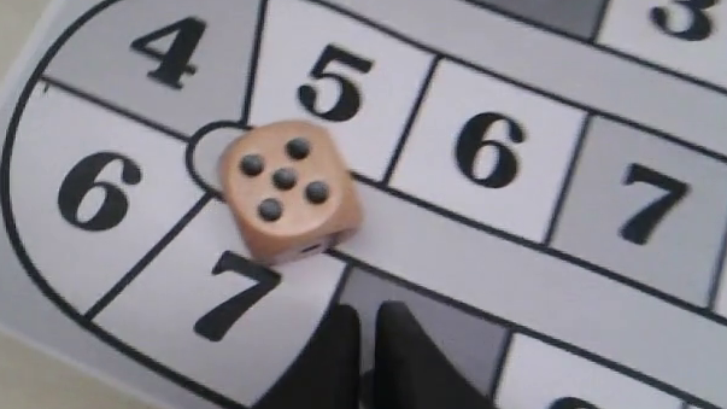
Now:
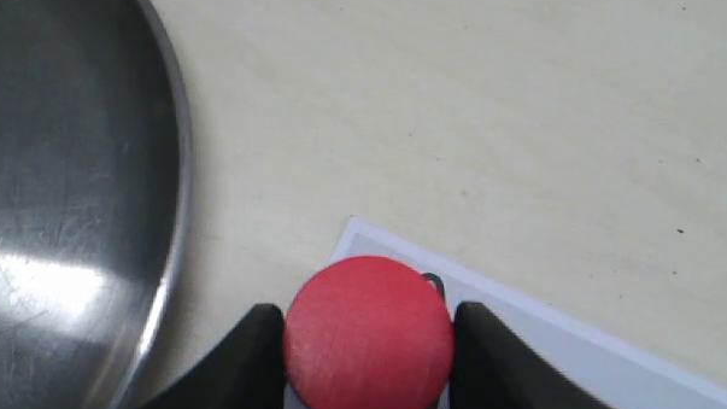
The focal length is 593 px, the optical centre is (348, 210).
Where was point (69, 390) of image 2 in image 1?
out of view
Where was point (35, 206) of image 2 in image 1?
out of view
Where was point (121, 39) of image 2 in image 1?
out of view
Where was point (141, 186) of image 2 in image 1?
out of view
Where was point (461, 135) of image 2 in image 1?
out of view
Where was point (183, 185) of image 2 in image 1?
out of view
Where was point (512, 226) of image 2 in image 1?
out of view
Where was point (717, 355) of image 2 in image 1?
out of view
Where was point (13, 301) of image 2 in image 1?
out of view
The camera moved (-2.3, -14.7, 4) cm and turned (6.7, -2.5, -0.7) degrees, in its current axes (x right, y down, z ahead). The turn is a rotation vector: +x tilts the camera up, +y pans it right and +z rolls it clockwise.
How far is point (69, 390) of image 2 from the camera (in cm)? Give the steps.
In image 1: out of view, so can't triangulate
Depth ≈ 15.7 cm
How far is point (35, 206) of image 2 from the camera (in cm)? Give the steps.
In image 1: out of view, so can't triangulate
Depth ≈ 17.7 cm
